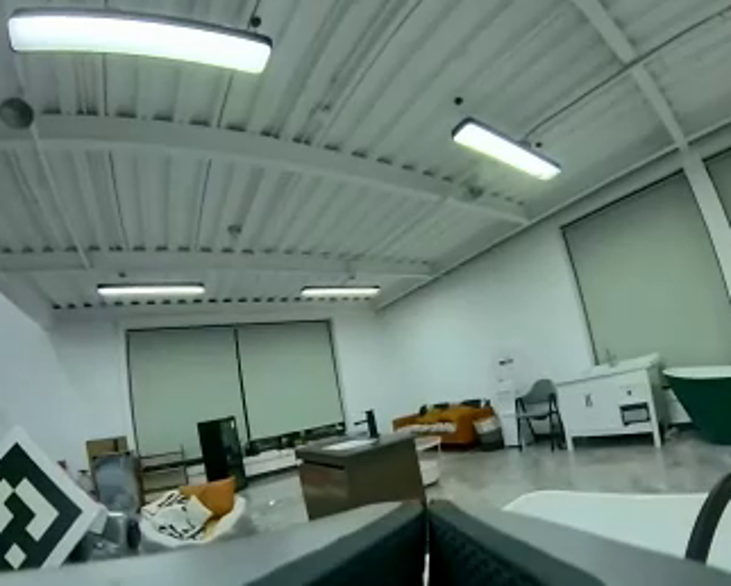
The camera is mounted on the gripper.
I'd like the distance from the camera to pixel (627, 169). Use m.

2.843 meters

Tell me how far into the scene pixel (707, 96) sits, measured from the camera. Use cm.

197.4 centimeters

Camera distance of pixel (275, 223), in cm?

361.5 centimeters

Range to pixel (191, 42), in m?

1.317 meters

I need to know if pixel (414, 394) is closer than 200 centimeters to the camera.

no

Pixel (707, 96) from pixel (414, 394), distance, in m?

5.589 meters

